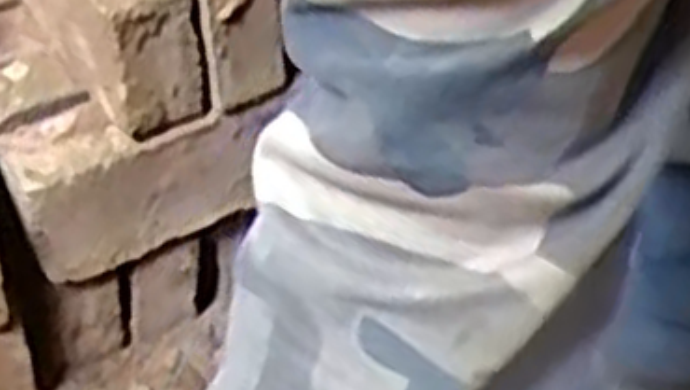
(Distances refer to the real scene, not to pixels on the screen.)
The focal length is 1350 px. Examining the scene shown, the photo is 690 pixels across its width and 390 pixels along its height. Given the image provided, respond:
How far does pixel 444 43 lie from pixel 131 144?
642 mm

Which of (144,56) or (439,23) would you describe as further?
(144,56)

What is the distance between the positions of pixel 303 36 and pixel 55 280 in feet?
2.21

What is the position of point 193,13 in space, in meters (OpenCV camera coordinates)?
(-0.099, -0.119, 0.878)

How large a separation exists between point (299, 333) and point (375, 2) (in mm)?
104

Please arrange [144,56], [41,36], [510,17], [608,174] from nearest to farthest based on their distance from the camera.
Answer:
1. [510,17]
2. [608,174]
3. [144,56]
4. [41,36]

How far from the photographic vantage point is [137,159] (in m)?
0.94

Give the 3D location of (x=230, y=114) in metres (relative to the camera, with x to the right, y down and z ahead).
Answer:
(-0.082, -0.057, 0.962)

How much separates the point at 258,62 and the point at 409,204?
1.955 feet

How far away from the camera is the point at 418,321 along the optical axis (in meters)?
0.36

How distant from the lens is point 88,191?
0.93 metres

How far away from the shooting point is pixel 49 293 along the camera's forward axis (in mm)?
1007

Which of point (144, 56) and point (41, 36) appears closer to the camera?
point (144, 56)

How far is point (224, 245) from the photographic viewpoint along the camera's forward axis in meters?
1.07

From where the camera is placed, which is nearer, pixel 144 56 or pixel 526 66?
pixel 526 66

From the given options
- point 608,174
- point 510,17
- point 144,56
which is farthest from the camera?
point 144,56

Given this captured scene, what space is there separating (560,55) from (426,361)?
0.09 m

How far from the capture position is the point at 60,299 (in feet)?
3.34

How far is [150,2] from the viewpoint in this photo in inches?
33.73

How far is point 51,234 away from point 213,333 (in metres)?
0.19

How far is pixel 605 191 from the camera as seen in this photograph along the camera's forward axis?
0.35m

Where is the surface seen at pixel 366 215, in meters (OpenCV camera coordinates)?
(0.006, 0.005, 0.364)

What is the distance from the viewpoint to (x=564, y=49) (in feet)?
1.04
